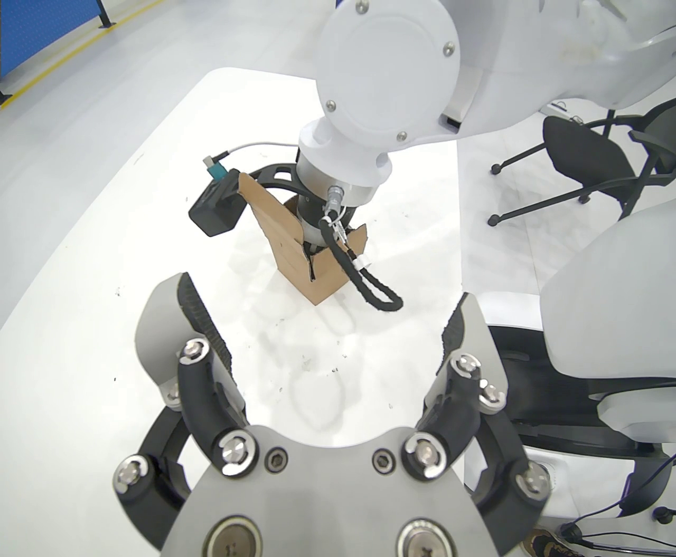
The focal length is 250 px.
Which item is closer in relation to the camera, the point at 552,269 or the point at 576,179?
the point at 576,179

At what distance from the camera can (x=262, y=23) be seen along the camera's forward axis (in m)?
2.357

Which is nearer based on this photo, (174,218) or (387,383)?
(387,383)

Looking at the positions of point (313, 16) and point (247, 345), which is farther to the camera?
point (313, 16)

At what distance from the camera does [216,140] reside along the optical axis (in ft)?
1.541

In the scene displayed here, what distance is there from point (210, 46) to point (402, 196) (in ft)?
9.164

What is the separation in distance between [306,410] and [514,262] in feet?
4.531

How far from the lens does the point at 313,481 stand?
5.5 cm

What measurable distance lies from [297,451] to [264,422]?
244 millimetres

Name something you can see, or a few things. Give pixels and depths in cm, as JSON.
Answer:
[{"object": "white table", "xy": [105, 210], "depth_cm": 38.0}, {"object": "brown carton", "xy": [317, 268], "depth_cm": 26.6}, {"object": "black chair", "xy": [586, 152], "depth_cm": 101.8}]

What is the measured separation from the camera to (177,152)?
1.471 feet

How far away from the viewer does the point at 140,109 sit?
1614 mm

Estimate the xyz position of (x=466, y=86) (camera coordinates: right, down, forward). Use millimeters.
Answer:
(91, -132, 159)

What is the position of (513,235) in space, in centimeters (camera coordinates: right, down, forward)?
(98.5, -26.6, 131.5)

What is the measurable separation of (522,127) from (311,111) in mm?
2121

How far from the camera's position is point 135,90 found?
170.8 cm

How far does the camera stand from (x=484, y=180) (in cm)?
148.3

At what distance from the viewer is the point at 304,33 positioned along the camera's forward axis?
2.318 metres
